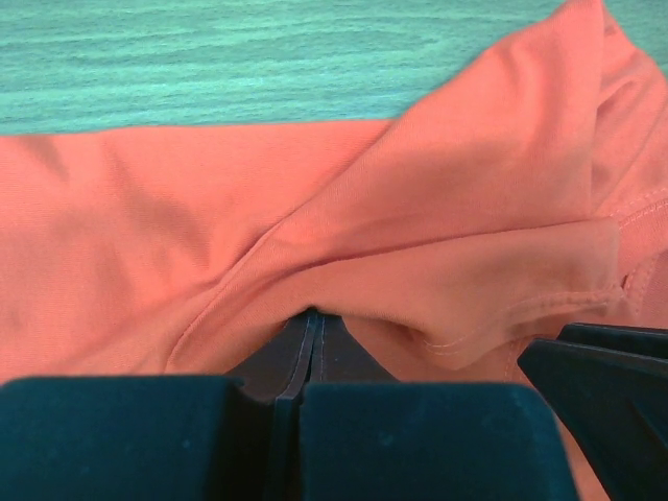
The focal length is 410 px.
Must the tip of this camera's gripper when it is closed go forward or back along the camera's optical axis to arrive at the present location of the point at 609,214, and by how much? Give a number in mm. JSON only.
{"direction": "forward", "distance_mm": 21}

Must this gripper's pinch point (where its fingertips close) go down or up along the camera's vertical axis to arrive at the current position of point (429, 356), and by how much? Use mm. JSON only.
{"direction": "down", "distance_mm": 19}

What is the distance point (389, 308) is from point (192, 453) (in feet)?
0.37

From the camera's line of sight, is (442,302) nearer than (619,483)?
No

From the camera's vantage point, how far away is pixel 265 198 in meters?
0.15

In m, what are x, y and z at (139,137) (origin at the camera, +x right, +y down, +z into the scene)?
(-0.070, -0.042, 0.143)

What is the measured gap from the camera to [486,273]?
15.2cm

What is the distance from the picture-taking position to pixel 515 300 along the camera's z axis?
0.16 meters

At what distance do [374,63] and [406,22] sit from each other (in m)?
0.02

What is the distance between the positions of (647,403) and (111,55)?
7.73 inches

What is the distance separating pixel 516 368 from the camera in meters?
0.17

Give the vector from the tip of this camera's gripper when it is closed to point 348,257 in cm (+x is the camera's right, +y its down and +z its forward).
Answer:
(1.1, -1.8, 0.0)

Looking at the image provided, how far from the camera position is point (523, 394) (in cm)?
3.3

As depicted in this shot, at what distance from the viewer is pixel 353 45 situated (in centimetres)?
15.9

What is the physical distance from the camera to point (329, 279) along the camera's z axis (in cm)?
13.8

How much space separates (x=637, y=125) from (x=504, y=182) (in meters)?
0.06

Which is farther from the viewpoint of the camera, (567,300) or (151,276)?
(567,300)

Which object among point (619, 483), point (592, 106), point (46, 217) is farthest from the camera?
point (592, 106)

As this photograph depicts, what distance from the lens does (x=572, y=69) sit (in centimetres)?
15.8

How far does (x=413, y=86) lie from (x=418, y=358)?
10.8 centimetres

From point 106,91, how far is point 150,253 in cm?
5.9

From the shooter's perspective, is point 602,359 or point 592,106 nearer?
point 602,359

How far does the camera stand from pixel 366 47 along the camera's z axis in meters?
0.16

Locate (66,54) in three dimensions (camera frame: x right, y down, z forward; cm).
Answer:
(-9.3, -6.9, 13.9)

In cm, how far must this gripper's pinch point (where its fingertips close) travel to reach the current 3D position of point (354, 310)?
1.8

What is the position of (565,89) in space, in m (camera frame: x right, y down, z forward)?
(0.089, -0.065, 0.157)

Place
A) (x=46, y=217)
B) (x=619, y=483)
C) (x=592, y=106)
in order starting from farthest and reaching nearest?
(x=592, y=106)
(x=46, y=217)
(x=619, y=483)
